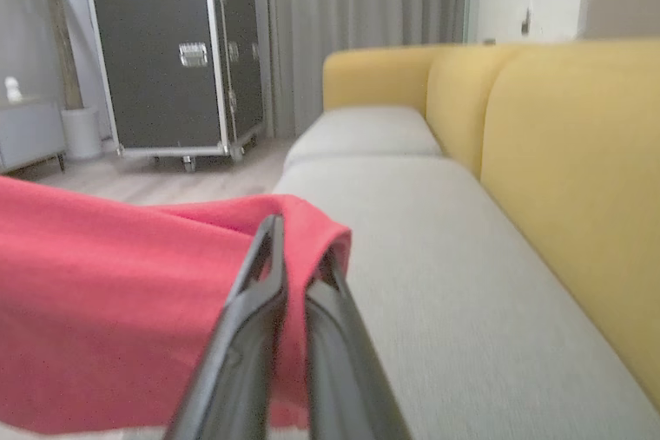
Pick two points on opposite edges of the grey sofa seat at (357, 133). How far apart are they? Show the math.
Real size ≈ 55.7 cm
Opposite edges: (298, 139), (429, 128)
Size in pixels = √((429 - 298)² + (139 - 128)²) = 131 px
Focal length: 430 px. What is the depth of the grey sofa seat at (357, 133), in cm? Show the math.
Distance from the camera = focal length × real size / size in pixels = 430 × 55.7 / 131 = 182.8 cm
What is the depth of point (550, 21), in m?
1.526
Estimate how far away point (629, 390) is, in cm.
42.6
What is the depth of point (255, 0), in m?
3.207
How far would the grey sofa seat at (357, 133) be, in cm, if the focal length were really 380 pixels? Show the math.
Distance from the camera = focal length × real size / size in pixels = 380 × 55.7 / 131 = 161.6 cm
